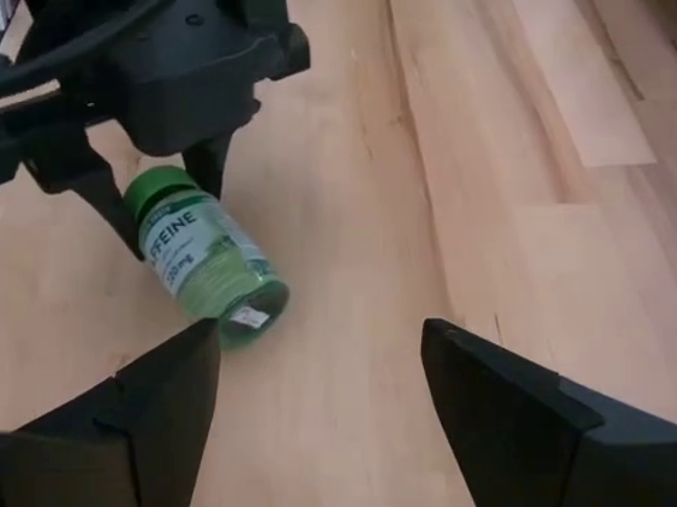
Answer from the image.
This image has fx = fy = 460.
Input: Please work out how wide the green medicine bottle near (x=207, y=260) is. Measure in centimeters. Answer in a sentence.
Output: The green medicine bottle near (x=207, y=260) has a width of 4.6 centimeters.
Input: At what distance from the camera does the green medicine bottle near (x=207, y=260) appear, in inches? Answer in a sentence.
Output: The green medicine bottle near (x=207, y=260) lies at roughly 8.3 inches from the camera.
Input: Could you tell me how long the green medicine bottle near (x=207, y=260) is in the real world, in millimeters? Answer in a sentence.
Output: The object referred to as the green medicine bottle near (x=207, y=260) is roughly 103 millimeters long.
